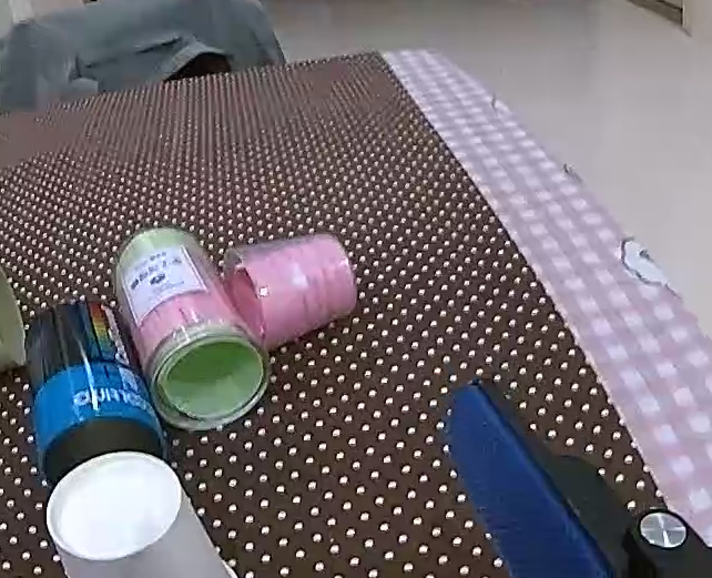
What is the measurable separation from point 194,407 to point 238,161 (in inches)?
13.76

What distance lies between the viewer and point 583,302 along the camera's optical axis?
0.448 m

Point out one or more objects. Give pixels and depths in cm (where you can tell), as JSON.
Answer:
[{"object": "green-lidded jar", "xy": [189, 335], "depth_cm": 34.9}, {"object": "pink cup", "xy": [294, 285], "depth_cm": 40.6}, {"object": "white paper cup", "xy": [144, 568], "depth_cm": 22.4}, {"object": "dotted brown tablecloth", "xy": [347, 225]}, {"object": "blue can", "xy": [89, 396], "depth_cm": 31.7}]

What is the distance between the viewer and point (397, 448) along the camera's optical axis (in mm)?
363

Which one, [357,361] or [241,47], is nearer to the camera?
[357,361]

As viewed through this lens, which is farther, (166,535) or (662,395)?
(662,395)

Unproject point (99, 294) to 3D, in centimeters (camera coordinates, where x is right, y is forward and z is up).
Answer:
(-19.2, 49.1, -0.6)

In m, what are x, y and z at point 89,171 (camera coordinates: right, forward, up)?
(-0.278, 0.674, 0.123)

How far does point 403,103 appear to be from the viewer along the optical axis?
2.402ft

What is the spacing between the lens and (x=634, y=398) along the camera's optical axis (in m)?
0.375

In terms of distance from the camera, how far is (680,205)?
6.102ft

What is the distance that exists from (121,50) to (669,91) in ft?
7.498

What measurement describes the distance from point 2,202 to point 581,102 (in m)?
2.323

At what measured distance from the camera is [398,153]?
0.636 meters

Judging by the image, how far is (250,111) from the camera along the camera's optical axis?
30.17 inches

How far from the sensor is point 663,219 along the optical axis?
5.939ft

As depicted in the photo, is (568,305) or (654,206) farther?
(654,206)

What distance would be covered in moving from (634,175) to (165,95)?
1635mm
